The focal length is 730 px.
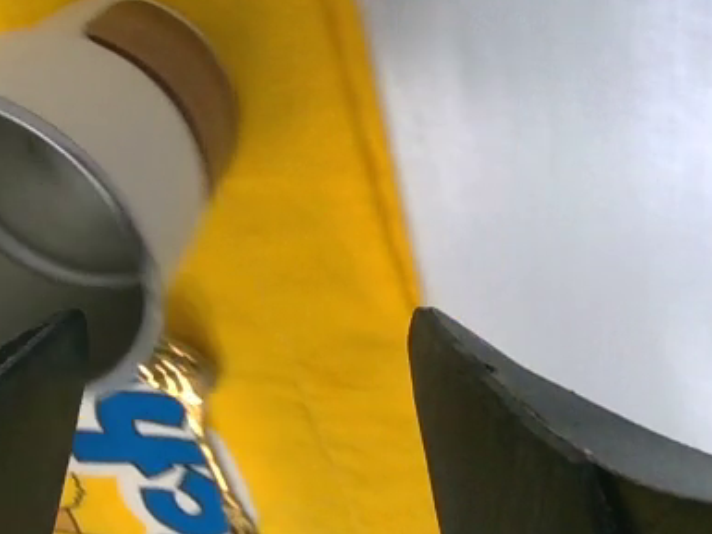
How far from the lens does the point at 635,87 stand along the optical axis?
18.2 cm

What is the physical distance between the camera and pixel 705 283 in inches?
8.38

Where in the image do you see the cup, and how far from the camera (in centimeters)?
(23, 213), 17.4 centimeters

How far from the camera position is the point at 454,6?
0.176 m

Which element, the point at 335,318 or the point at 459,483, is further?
the point at 335,318

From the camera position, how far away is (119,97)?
0.142 meters

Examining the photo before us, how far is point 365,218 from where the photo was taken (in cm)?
21.4

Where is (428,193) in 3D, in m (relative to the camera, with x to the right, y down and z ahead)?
(0.020, -0.021, 0.207)

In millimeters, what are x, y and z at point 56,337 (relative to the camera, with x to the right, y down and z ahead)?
(-51, 12, 119)

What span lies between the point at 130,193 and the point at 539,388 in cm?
7.8

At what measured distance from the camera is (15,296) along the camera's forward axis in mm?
171

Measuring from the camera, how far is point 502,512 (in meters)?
0.099

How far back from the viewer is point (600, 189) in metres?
0.200

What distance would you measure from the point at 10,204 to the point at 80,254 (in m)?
0.021

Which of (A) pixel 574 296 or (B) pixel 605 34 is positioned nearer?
(B) pixel 605 34

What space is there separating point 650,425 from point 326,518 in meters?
0.129

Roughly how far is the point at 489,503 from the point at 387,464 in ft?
0.580
